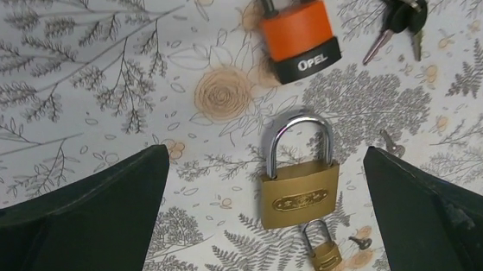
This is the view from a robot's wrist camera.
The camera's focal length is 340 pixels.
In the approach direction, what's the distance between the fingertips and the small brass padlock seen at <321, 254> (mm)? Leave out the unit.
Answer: 23
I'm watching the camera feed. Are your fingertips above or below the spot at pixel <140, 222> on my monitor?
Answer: above
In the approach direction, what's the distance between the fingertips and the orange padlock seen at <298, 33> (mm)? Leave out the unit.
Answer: 89
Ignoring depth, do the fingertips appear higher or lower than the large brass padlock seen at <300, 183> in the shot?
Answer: higher
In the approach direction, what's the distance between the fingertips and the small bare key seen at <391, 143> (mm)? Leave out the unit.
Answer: 94
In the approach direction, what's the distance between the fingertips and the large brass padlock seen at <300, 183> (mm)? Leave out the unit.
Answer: 47
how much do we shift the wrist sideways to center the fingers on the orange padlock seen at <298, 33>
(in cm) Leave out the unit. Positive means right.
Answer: +1.8
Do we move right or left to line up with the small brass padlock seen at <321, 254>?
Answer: right
